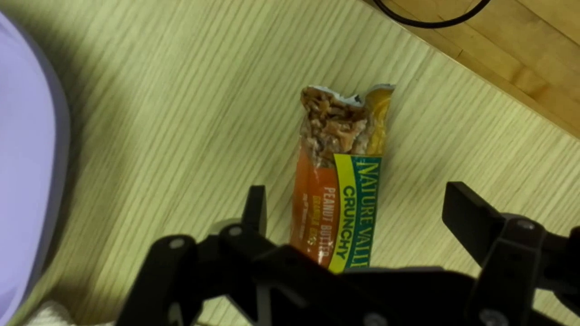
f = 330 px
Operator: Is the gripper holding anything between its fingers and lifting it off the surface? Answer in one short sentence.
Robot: No, the gripper isn't lifting anything.
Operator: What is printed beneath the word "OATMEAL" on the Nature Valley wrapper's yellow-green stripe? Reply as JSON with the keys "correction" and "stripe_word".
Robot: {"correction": "The stripe does not say OATMEAL; it says CRUNCHY.", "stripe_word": "CRUNCHY"}
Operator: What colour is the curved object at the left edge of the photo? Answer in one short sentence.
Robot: It is light purple.
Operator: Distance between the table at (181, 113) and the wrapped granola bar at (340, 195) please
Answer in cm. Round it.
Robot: 9
